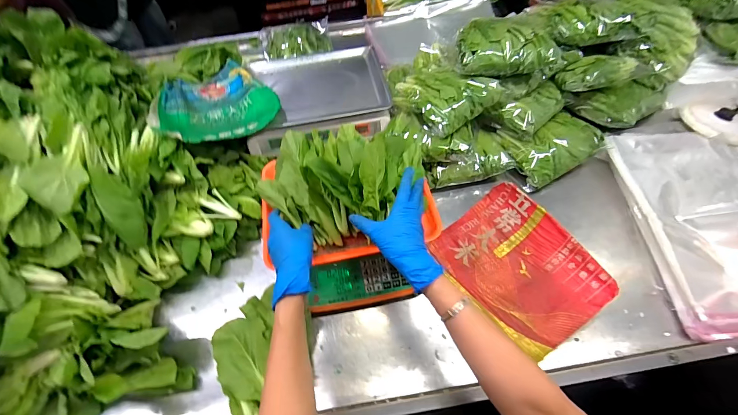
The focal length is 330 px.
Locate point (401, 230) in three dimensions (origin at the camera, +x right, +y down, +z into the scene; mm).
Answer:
(45, 32, 462)

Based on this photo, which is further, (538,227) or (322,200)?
(538,227)

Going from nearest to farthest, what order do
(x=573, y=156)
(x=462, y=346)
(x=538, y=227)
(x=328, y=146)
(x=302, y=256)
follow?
(x=462, y=346), (x=302, y=256), (x=328, y=146), (x=538, y=227), (x=573, y=156)

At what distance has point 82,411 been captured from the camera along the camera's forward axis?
536 millimetres

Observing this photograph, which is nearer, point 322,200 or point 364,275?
point 322,200

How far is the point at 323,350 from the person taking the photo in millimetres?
581

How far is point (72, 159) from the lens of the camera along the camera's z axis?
20.58 inches

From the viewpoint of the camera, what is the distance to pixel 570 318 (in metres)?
0.555

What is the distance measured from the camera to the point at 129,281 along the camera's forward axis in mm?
590

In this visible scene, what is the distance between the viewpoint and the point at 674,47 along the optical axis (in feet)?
2.488

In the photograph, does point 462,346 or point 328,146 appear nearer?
point 462,346

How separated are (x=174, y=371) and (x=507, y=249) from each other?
2.081 feet

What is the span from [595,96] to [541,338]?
62.5 centimetres

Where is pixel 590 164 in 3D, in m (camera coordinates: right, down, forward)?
(0.530, -0.104, 0.785)

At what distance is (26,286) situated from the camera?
1.657 ft

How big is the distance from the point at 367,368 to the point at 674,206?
68.4 cm

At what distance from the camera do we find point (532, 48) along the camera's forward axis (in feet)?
2.179

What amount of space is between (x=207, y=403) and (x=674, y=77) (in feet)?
4.061

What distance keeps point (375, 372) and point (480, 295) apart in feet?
0.756

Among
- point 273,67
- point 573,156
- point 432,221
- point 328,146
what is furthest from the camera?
point 273,67

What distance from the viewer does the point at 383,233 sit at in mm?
464

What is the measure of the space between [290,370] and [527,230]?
506 millimetres

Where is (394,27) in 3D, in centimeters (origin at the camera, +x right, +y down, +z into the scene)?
(8.4, -59.7, 109.0)
